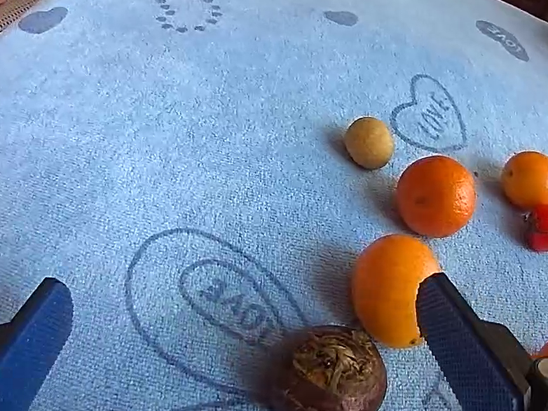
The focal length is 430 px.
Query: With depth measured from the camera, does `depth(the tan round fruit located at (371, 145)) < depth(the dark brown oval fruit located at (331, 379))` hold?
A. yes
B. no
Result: B
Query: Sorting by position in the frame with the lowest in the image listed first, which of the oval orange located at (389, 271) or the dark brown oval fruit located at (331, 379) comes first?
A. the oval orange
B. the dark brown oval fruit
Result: B
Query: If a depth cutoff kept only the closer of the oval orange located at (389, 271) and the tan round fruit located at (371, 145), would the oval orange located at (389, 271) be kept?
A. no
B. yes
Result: B
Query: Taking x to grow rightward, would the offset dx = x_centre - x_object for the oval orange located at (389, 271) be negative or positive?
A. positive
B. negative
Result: B
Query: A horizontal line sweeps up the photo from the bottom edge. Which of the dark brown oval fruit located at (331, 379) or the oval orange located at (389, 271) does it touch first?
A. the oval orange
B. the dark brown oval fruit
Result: B
